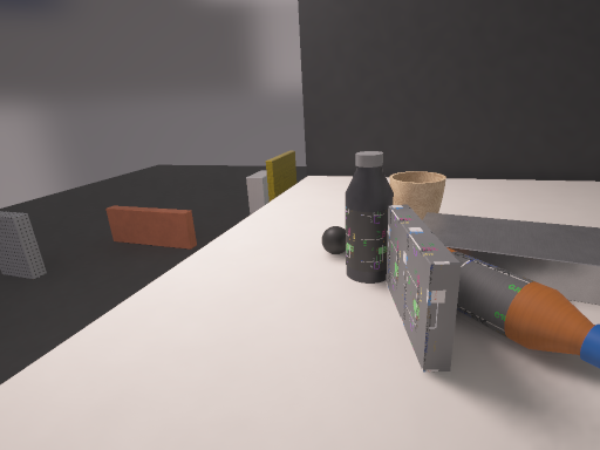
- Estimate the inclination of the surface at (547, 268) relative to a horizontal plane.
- 90 degrees
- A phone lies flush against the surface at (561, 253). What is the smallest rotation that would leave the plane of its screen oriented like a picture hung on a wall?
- 90 degrees
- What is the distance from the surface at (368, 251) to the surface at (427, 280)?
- 14.9 centimeters
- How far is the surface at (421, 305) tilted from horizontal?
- 90 degrees
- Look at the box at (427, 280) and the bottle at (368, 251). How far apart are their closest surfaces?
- 0.5 centimeters
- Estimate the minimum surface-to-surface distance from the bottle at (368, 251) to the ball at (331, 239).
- 2.5 centimeters
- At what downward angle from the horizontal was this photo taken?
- 20 degrees
